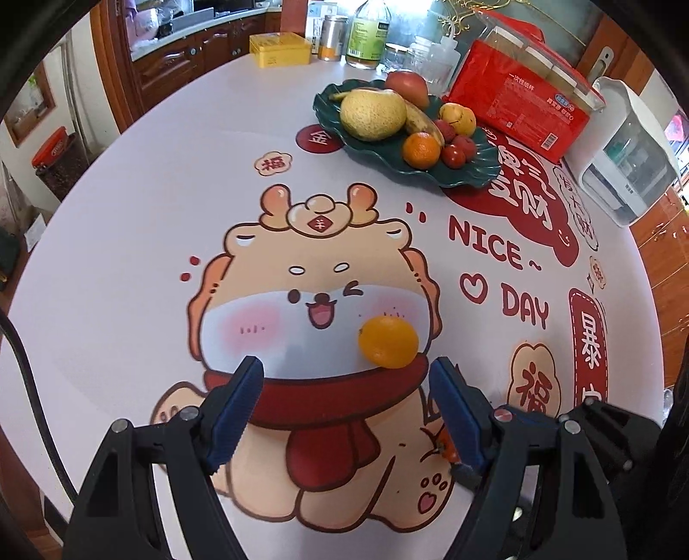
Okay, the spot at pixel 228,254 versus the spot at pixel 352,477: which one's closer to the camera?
The spot at pixel 352,477.
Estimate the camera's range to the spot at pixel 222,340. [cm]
15.8 centimeters.
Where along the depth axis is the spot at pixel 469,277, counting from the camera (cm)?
20.9 centimeters.
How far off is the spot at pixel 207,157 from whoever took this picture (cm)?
22.4 centimeters.
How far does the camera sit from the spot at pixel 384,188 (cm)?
23.6 centimeters.
